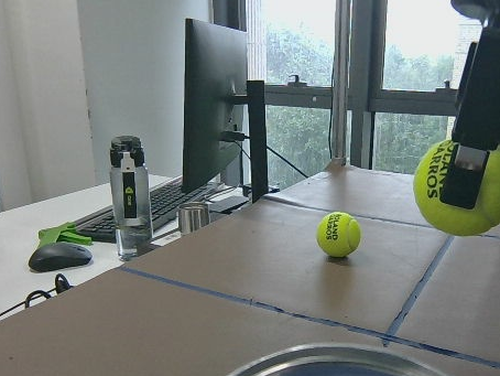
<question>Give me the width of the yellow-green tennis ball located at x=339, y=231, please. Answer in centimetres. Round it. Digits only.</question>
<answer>7</answer>
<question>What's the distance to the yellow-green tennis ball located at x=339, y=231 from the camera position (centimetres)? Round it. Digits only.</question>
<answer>77</answer>
